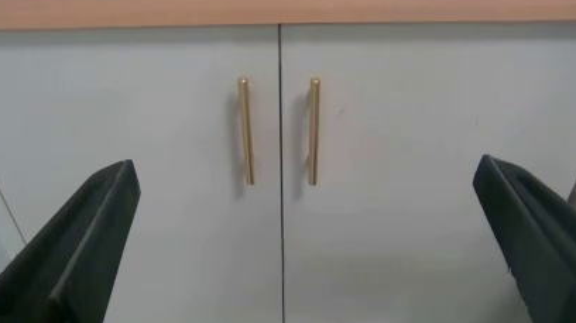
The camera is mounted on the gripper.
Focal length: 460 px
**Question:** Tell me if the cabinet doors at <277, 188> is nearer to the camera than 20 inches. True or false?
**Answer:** False

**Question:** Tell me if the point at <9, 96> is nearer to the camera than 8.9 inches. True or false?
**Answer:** False

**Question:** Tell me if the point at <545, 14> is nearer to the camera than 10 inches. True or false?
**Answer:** False

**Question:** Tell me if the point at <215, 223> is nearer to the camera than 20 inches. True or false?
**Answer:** False

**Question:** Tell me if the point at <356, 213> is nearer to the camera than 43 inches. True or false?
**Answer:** True

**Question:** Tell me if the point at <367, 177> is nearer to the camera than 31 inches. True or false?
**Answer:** True

